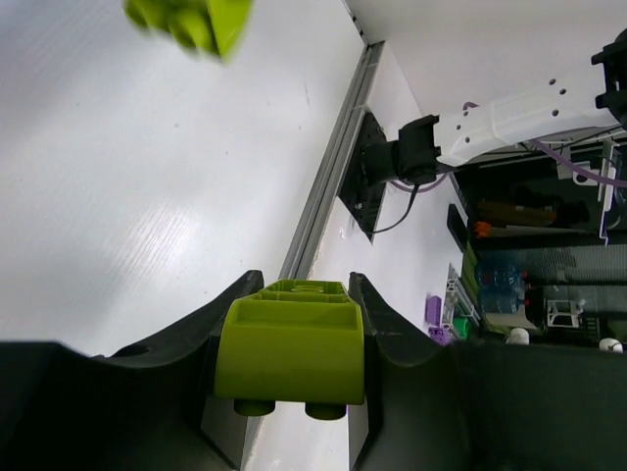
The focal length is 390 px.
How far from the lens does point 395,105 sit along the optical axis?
0.761 meters

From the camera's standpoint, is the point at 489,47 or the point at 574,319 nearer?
the point at 489,47

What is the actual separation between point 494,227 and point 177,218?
14.738ft

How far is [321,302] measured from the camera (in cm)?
9.8

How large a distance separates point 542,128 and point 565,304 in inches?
200.79

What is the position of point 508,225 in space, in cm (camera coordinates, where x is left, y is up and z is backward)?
(-216.0, 15.4, -423.2)

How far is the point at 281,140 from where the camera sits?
486 mm

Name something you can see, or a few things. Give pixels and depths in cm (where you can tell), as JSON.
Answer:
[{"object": "blurred green brick", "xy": [191, 20]}, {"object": "yellow-green lego brick", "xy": [290, 348], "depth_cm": 8.3}]

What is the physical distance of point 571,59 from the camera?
677mm

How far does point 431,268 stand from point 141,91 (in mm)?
714

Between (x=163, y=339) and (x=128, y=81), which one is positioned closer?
(x=163, y=339)

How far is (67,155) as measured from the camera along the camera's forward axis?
283 millimetres

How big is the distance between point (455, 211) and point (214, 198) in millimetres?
813

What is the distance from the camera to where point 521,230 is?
4181 mm

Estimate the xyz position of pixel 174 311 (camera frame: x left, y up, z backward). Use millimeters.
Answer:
(125, -65, -347)

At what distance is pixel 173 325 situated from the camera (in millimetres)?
92

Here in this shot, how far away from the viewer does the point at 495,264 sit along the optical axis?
4.415 meters

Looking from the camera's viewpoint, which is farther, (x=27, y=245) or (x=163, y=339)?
(x=27, y=245)
